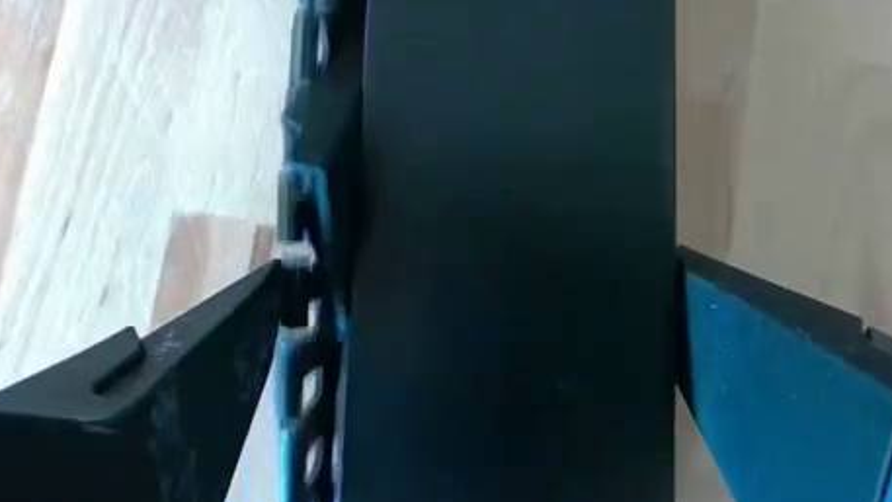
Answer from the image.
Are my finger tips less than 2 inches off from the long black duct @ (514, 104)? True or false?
true
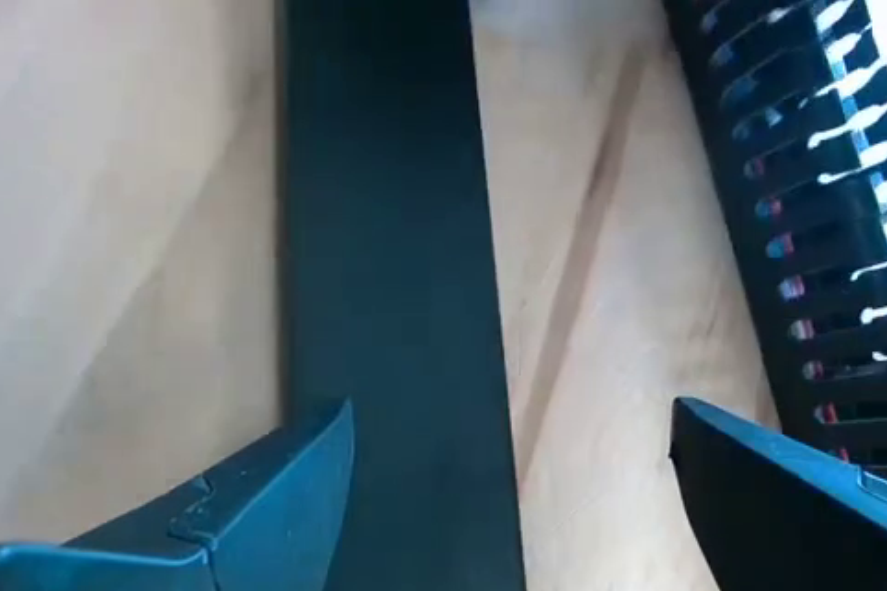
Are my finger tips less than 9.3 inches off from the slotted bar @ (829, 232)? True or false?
true
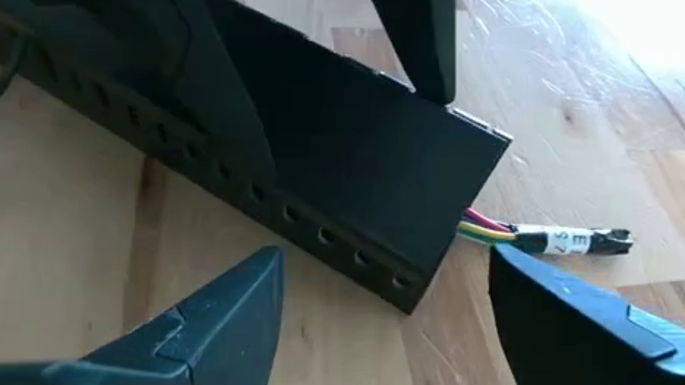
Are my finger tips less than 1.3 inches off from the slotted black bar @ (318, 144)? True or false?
false
